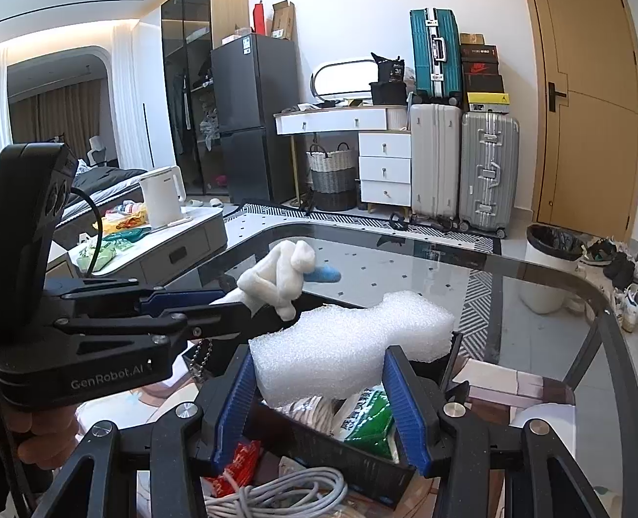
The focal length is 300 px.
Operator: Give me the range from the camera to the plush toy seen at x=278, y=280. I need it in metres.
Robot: 0.164 metres
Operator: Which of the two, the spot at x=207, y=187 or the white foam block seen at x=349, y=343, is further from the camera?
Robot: the spot at x=207, y=187
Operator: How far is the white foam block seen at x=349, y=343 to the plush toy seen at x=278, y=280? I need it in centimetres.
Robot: 6.3 centimetres
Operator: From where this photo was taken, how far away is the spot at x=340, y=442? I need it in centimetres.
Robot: 13.3 centimetres
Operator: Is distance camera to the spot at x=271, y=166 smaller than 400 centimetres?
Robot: yes
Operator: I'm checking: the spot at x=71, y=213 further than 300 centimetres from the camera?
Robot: no
